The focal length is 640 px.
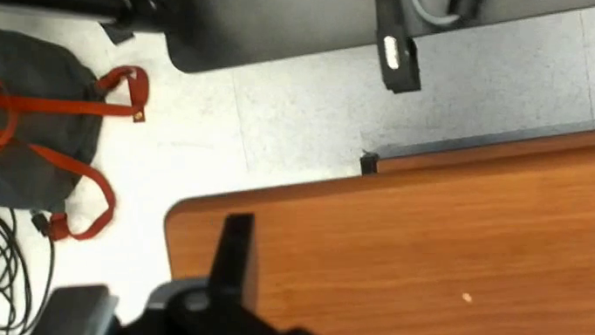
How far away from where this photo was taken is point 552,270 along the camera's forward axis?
37.7 centimetres

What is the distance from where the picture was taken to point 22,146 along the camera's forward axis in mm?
1235

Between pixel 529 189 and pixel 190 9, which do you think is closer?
pixel 529 189

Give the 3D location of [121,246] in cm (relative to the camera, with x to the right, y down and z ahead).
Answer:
(-36.8, 16.6, 136.4)

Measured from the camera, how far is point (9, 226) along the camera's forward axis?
1.450 m

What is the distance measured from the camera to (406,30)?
41.7 centimetres

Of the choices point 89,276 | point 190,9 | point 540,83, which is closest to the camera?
point 190,9

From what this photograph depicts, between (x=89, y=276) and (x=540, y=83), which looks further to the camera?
(x=89, y=276)

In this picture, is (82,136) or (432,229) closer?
(432,229)

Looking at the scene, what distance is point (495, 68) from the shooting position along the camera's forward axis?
3.625 feet

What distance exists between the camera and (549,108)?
1.093 metres

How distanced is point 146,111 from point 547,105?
76.2 cm

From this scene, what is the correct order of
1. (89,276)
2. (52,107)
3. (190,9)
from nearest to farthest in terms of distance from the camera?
(190,9), (52,107), (89,276)

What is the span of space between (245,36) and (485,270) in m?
0.227

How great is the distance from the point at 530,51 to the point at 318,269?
82.1cm

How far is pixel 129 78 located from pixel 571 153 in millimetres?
1039

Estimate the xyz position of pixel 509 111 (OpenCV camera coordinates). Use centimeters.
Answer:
(37.2, -9.9, 110.9)

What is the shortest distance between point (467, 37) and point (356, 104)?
0.229 meters

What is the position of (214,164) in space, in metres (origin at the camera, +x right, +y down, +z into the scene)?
(-0.163, -0.006, 1.271)

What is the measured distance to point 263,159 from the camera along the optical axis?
4.069 feet

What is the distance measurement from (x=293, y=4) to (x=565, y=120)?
800 millimetres

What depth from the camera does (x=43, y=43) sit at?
125.2 centimetres

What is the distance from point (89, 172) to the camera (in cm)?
131.7
